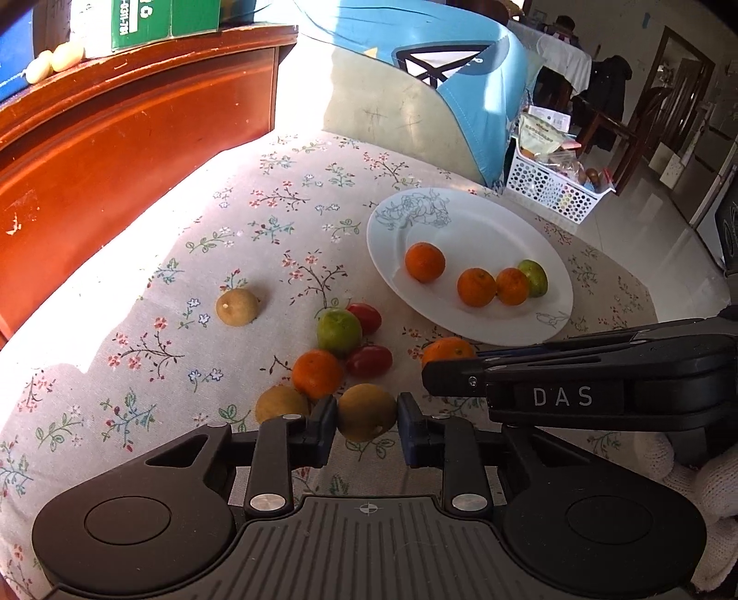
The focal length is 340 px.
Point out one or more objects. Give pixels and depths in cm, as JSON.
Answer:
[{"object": "brown round fruit", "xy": [366, 412], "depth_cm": 13.9}, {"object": "white basket", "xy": [554, 189], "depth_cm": 108.4}]

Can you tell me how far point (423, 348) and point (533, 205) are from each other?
118.3 centimetres

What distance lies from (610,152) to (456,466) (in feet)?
9.635

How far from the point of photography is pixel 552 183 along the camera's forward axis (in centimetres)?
107.0

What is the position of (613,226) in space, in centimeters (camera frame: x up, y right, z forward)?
(43.4, 114.1, 128.1)

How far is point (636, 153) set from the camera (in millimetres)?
1385

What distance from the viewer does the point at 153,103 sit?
0.231 metres

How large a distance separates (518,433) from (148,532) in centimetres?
9.8

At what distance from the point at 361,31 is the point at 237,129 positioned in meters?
0.199

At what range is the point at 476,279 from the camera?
25.3cm

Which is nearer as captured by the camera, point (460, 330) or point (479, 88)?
point (460, 330)

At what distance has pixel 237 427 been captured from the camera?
0.600 ft

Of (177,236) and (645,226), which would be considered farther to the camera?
(645,226)

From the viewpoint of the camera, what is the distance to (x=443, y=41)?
0.292m

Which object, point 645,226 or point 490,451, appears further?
point 645,226

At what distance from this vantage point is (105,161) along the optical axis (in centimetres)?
21.6

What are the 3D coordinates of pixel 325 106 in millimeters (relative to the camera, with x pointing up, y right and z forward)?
(289, -61, 404)

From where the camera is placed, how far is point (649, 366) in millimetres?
65
